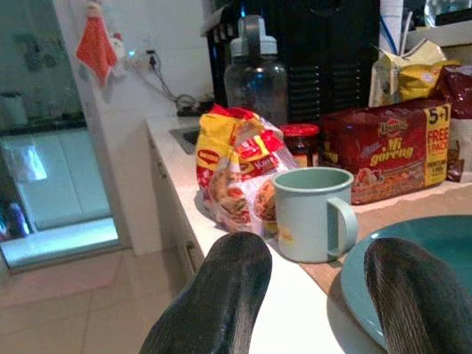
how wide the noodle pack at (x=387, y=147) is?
12.1 centimeters
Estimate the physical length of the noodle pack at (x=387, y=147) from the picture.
18.1 centimeters
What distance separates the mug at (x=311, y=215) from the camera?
33.9 centimeters
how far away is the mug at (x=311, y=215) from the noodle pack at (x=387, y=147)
20.2 centimeters
